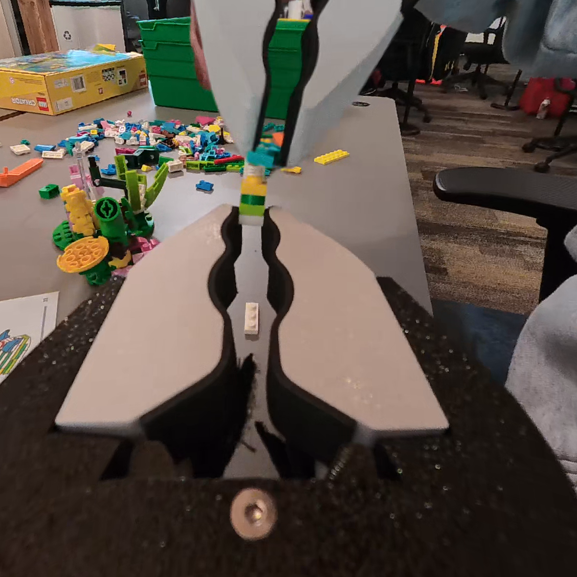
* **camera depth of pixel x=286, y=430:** 3.1in
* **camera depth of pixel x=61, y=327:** 3.1in
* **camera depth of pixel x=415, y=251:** 12.7in
